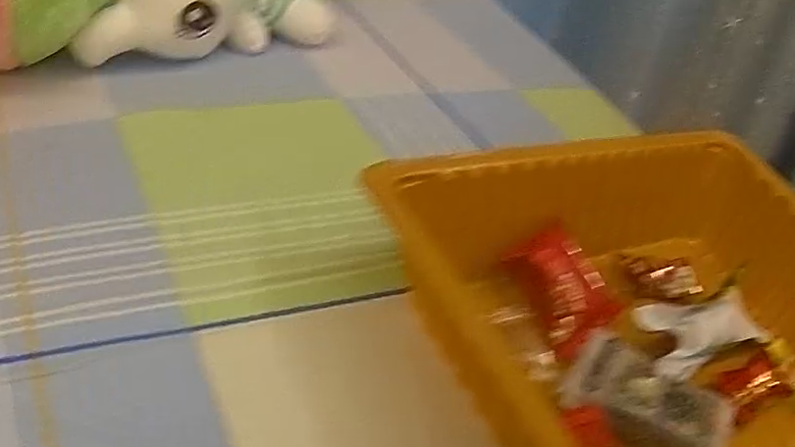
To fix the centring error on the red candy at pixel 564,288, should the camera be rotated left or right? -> right
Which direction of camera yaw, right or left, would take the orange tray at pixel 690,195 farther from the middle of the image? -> left
